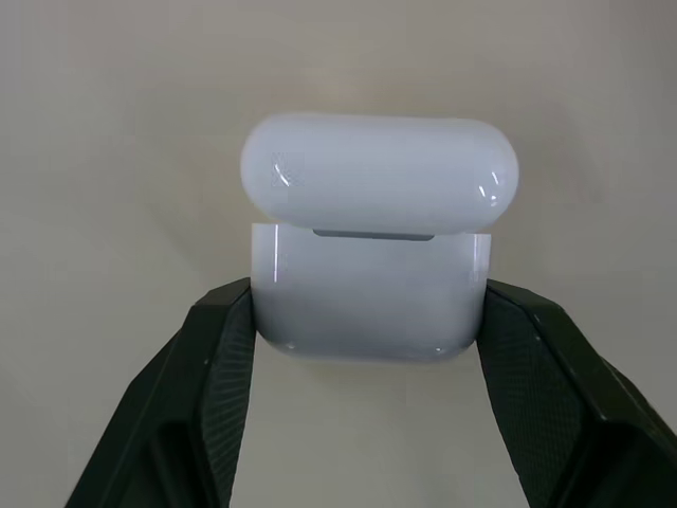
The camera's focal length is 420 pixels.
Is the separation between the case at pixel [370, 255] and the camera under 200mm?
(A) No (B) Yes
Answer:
B
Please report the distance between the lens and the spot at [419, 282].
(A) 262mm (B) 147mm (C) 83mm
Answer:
C
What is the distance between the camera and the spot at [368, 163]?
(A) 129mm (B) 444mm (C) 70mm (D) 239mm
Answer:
C
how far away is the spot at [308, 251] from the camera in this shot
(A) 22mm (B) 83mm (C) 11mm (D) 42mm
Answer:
B
